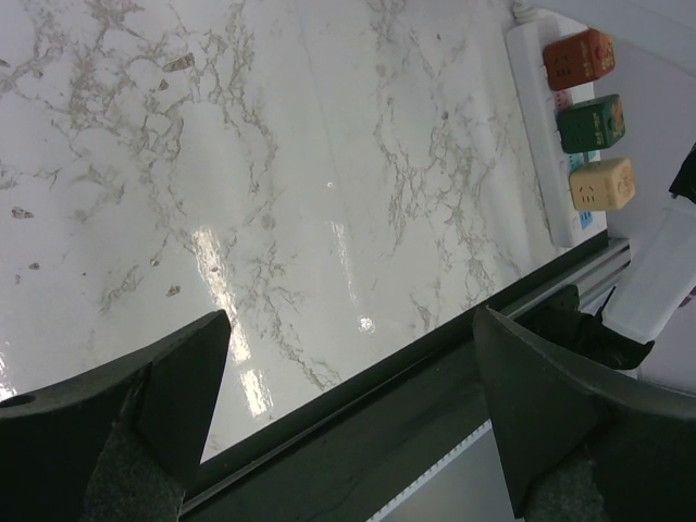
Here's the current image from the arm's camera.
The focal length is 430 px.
(1) How far back from the lens is the spot at pixel 507,234? (Unit: cm) Roughly is fine.
Solution: Approximately 56 centimetres
(2) Depth-wise, the spot at pixel 283,271 or the spot at pixel 530,406: which comes first?
Solution: The spot at pixel 530,406
(3) Compare the depth of the spot at pixel 421,30 and the spot at pixel 172,285; which is closer to the camera?
Solution: The spot at pixel 172,285
(4) depth check: the spot at pixel 88,162 beyond the spot at pixel 420,353?
Solution: No
